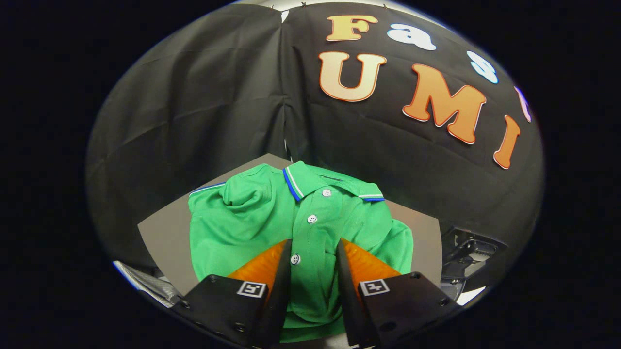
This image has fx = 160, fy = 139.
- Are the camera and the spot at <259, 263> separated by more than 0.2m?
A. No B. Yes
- A.
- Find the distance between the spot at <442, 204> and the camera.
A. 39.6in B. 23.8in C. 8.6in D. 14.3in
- B.
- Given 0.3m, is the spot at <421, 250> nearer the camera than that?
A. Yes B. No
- A.
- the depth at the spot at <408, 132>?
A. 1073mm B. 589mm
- B.
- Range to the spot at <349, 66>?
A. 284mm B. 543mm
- B.
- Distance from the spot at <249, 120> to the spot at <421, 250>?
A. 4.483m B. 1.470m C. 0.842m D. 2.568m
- C.
